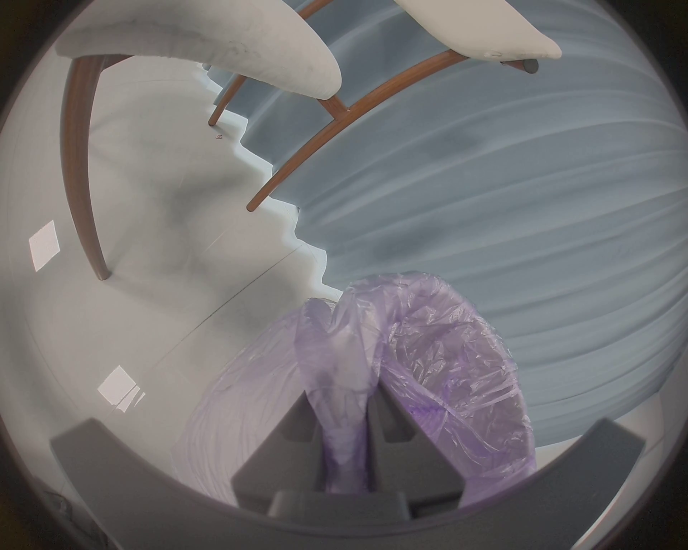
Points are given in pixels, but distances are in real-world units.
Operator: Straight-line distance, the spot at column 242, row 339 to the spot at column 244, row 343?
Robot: 1.2 cm.
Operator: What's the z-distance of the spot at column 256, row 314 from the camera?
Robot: 46.7 cm.
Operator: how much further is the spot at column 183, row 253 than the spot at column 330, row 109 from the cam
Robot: 8.8 cm.
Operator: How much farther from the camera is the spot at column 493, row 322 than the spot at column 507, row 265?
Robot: 9.2 cm.
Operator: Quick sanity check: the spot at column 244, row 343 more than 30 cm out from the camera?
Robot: Yes.
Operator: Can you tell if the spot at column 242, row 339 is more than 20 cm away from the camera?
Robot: Yes.
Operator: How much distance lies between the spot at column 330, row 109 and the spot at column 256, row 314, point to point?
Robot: 49.6 cm.
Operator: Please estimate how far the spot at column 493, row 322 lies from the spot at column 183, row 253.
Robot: 94.4 cm.
